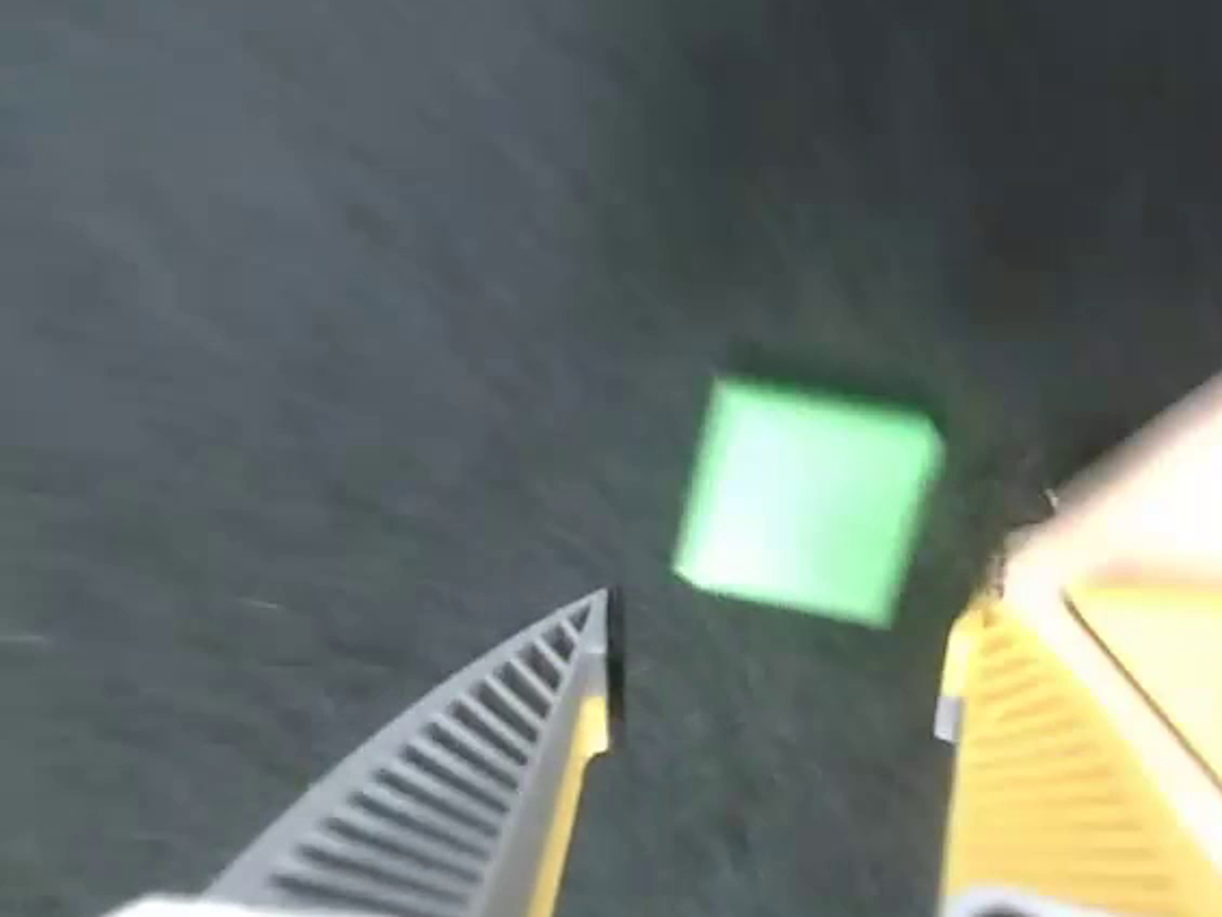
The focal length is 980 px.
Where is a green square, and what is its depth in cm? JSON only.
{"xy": [805, 498], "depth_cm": 16.2}
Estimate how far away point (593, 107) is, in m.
0.150
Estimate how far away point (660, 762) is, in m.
0.180
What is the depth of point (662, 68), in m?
0.148
